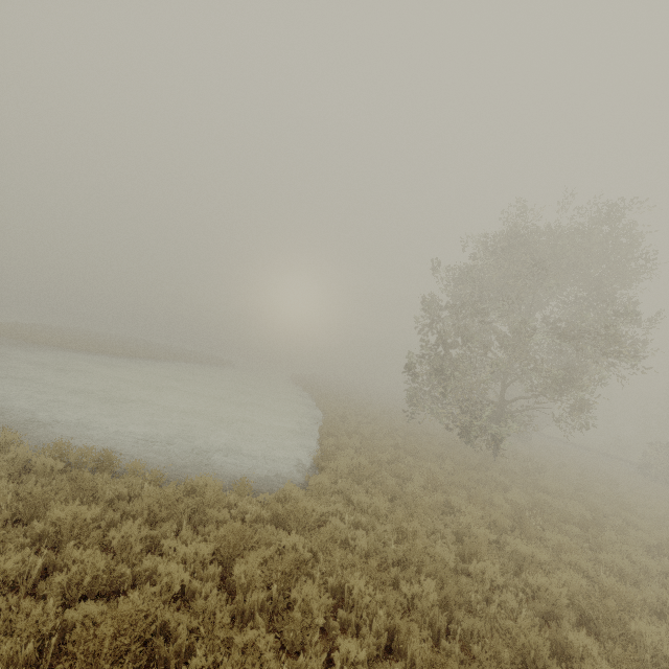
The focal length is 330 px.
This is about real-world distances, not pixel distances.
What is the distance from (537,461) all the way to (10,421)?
2549cm

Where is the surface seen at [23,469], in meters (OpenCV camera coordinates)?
(-6.77, 2.95, 7.28)

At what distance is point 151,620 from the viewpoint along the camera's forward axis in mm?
3871

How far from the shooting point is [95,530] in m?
5.41

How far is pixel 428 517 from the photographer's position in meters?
8.19

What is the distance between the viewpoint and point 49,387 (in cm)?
1509

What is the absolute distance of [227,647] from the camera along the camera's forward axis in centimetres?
420

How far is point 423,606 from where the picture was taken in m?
5.23

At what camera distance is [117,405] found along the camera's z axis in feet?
48.6

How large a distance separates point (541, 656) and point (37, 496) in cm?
816

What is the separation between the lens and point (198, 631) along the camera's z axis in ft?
13.6

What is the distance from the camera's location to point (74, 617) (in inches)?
150

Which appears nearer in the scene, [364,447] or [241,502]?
[241,502]

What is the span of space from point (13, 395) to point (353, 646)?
15040mm

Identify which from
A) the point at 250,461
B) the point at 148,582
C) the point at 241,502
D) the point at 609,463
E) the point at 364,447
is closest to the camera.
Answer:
the point at 148,582

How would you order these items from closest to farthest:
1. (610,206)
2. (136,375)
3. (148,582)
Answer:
(148,582)
(610,206)
(136,375)

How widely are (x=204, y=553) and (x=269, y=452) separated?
764 cm

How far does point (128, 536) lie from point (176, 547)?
102 centimetres

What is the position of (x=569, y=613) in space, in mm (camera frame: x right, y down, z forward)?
(4135, 4909, 5895)

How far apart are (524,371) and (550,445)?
18890mm

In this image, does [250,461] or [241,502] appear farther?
[250,461]

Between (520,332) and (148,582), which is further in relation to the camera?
(520,332)
